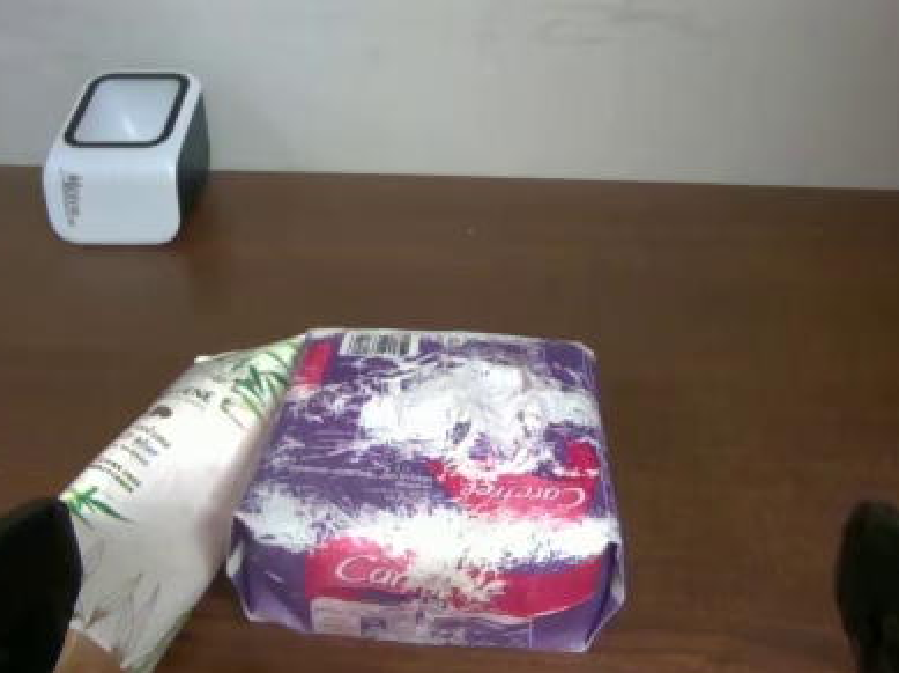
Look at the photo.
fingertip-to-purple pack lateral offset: left 0.8 centimeters
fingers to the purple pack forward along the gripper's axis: 11.2 centimeters
